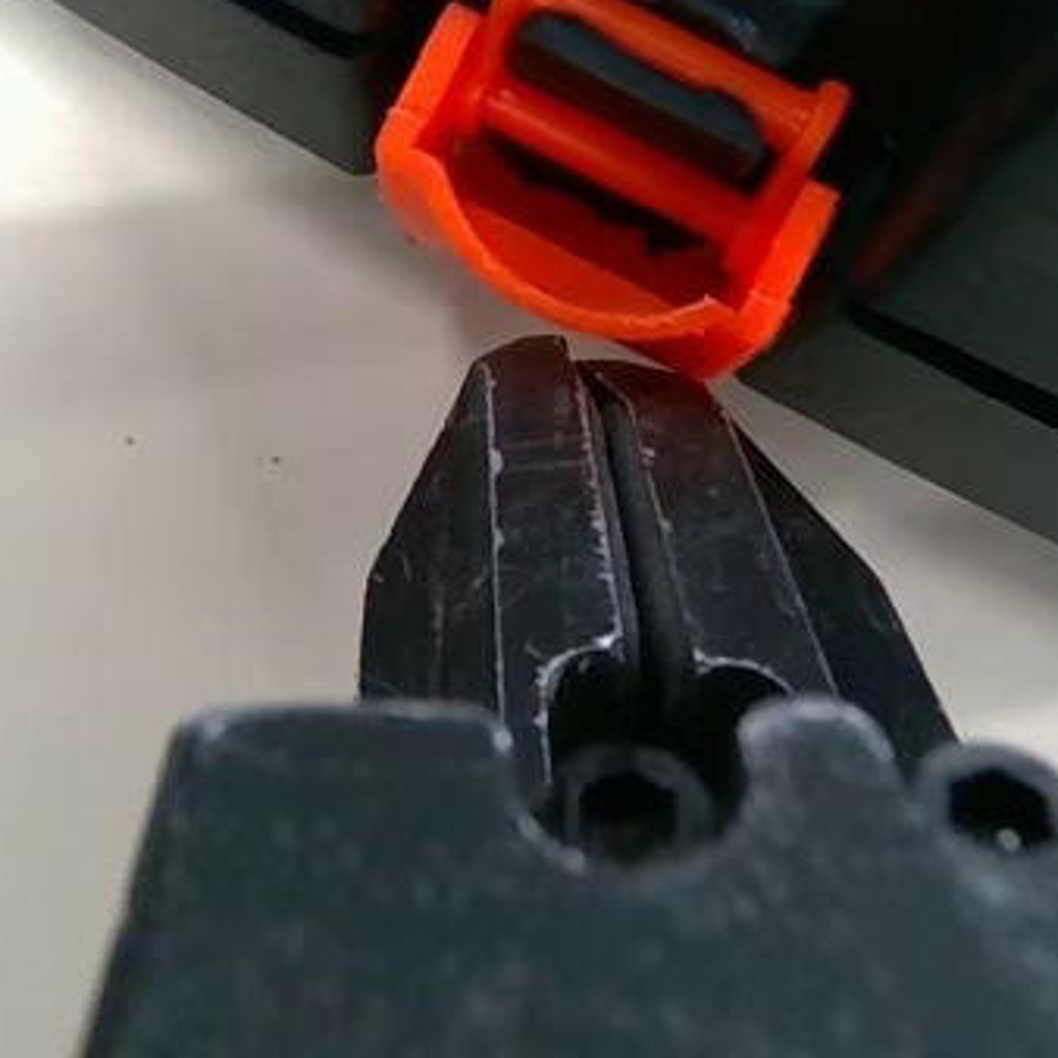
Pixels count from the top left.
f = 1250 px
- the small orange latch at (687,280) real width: 2.8 centimeters
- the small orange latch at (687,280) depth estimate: 8.3 centimeters
